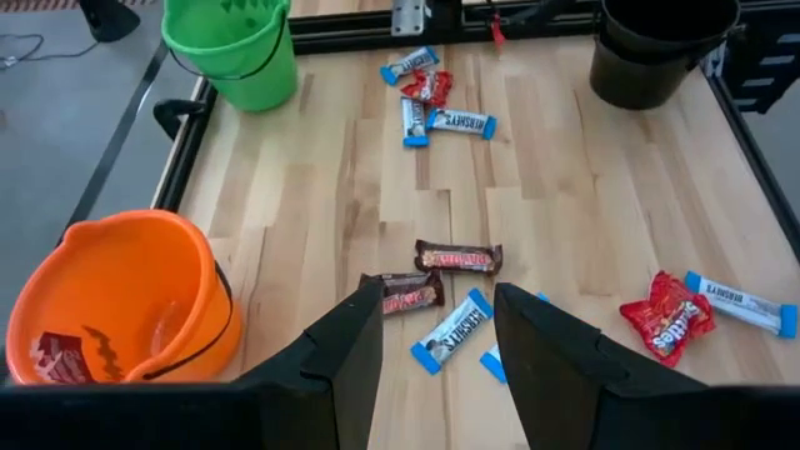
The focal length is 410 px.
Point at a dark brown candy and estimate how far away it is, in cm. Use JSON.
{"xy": [463, 258], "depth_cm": 44.0}
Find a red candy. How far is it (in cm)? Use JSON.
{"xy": [670, 318], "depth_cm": 38.6}
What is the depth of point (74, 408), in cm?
3.5
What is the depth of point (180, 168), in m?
0.55
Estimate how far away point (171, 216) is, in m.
0.36
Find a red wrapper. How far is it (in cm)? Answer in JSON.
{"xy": [429, 89], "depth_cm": 57.3}
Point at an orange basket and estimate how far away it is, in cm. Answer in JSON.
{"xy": [126, 316], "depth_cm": 41.8}
